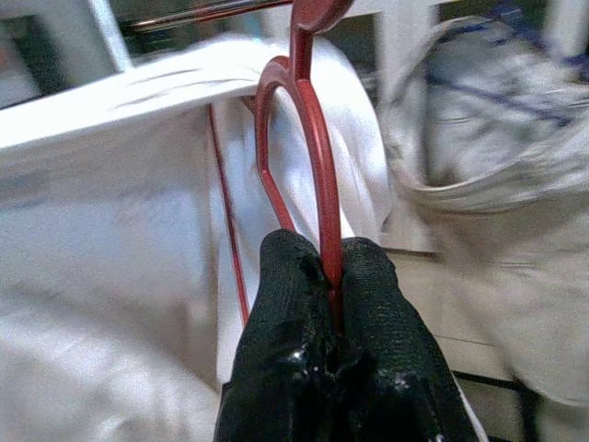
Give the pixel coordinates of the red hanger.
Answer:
(309, 138)

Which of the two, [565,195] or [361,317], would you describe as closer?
[361,317]

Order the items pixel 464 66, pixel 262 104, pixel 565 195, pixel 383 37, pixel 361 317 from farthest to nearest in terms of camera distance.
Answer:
pixel 383 37 > pixel 464 66 > pixel 565 195 > pixel 262 104 > pixel 361 317

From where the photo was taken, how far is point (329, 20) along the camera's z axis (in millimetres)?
75

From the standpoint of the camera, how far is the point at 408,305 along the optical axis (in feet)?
0.227

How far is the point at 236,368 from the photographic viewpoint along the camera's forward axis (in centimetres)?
6.3

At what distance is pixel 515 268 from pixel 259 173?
1.574 ft

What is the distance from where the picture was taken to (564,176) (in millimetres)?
356

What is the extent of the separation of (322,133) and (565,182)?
380mm

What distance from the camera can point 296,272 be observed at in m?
0.073

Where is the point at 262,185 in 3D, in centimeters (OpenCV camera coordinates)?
(-1.3, -1.2, 14.8)

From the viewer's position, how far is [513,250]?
48.9 cm

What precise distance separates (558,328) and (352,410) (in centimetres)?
55.2

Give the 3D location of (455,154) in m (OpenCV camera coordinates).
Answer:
(0.243, -0.092, 0.556)

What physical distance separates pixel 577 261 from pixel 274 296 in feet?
1.643

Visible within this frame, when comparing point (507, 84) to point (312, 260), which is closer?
point (312, 260)

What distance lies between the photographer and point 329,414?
0.060 meters

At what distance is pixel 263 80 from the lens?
120 mm
